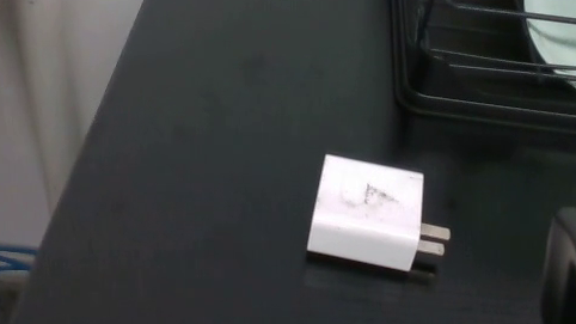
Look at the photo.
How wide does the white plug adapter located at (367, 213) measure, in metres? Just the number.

0.052

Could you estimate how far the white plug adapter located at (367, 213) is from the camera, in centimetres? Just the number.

35.7

